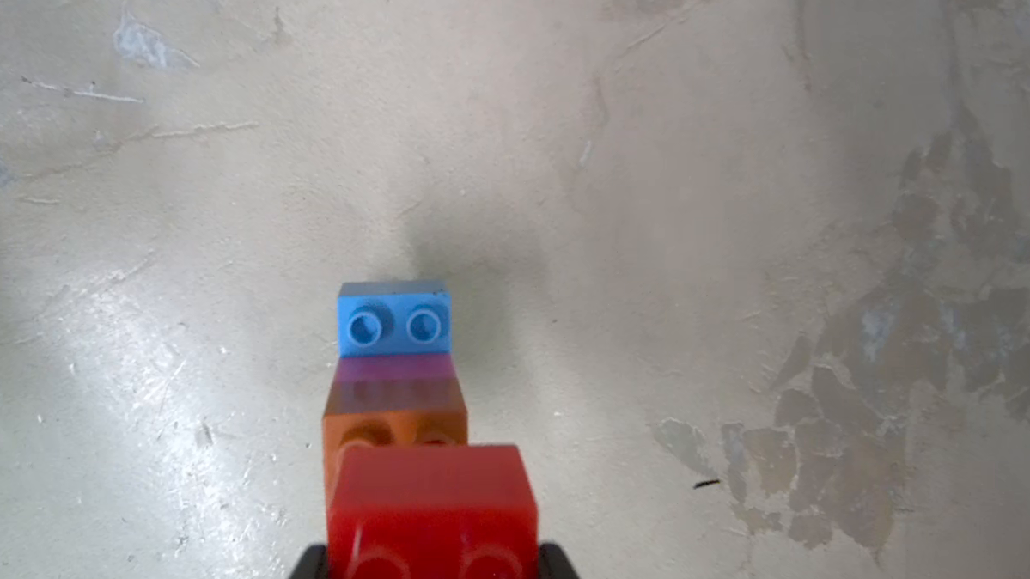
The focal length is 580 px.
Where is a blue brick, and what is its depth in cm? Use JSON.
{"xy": [390, 317], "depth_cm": 16.2}
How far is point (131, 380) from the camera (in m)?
0.217
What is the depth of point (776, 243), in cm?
23.1
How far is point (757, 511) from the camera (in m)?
0.245
